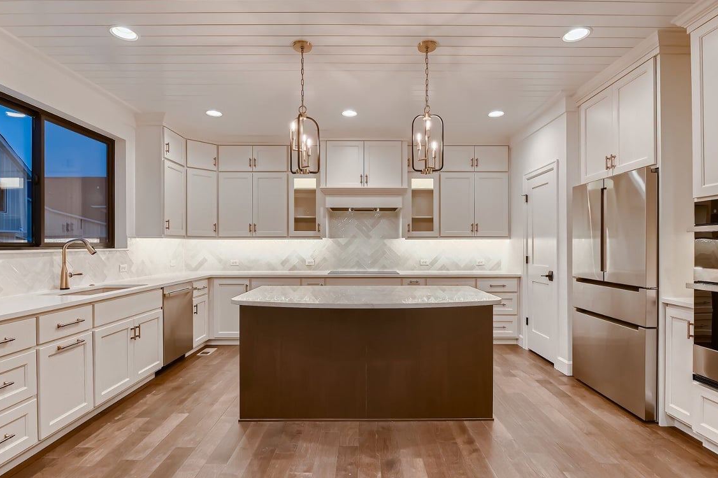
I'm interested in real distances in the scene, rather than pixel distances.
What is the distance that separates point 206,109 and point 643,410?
4668 mm

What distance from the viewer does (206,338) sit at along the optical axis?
194 inches

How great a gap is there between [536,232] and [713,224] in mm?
2211

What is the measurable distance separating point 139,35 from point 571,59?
3.16m

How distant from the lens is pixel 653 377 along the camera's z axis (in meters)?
2.68

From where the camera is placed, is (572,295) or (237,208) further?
(237,208)

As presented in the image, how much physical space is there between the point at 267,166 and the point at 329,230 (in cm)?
118

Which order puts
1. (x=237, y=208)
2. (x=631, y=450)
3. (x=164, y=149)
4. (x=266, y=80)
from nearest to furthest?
(x=631, y=450) → (x=266, y=80) → (x=164, y=149) → (x=237, y=208)

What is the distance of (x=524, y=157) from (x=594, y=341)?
2.41m

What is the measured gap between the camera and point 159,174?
14.3 ft

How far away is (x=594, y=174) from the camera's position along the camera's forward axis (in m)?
3.43

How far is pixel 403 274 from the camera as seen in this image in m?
4.87

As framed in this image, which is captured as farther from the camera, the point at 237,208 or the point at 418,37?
the point at 237,208

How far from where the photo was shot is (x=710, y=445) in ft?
7.56

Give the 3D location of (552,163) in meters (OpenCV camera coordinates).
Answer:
(1.99, -0.78, 4.02)

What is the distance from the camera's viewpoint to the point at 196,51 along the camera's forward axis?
2.92 metres

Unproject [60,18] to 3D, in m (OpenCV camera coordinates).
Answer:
(-1.87, -1.39, 2.51)

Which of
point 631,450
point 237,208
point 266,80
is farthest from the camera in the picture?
point 237,208

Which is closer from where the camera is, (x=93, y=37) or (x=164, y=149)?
(x=93, y=37)

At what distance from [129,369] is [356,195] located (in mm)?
3056

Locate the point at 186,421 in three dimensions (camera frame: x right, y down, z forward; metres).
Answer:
(-1.23, 1.31, 2.81)

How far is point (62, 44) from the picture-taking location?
2839 mm

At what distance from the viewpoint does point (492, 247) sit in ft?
18.0
